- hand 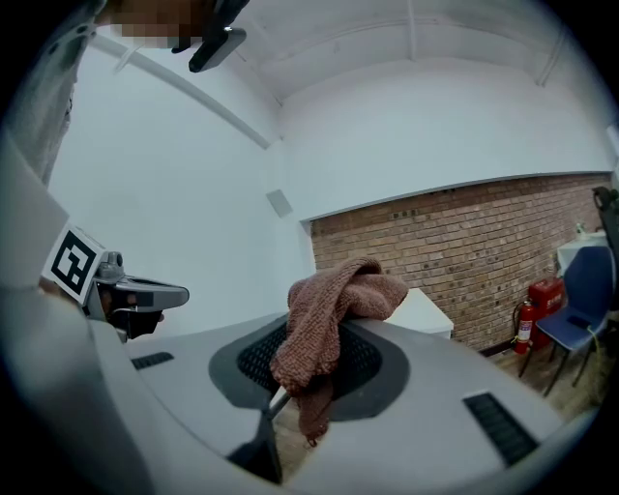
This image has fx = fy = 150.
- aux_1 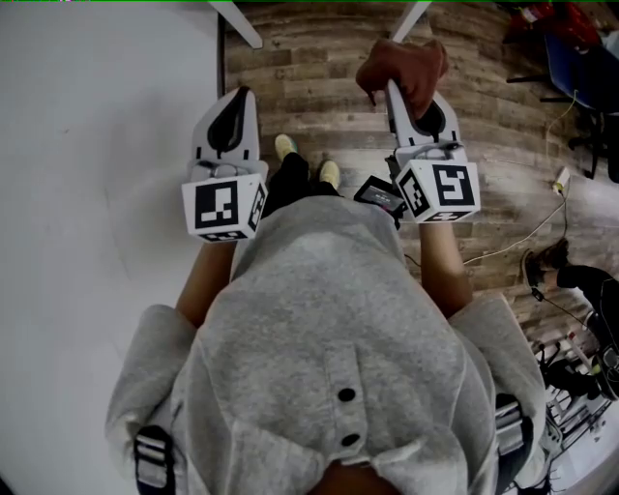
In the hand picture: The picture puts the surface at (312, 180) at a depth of 122.3 centimeters.
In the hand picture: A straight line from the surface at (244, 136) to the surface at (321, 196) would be 84.0 centimeters long.
